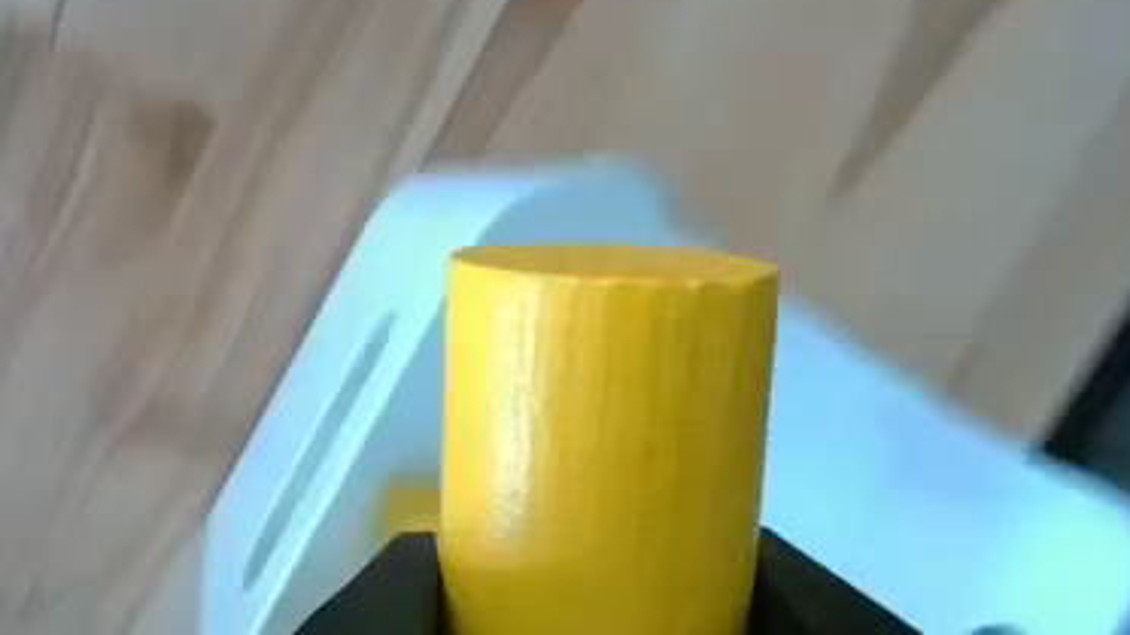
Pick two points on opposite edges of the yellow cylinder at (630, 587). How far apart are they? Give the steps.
Physical span ≈ 2.7 cm
Endpoints: (445, 580), (748, 593)
Span in pixels = √((748 - 445)² + (593 - 580)²) = 303 px
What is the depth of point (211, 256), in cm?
22.0
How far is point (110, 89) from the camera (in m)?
0.202
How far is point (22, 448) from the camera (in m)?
0.221
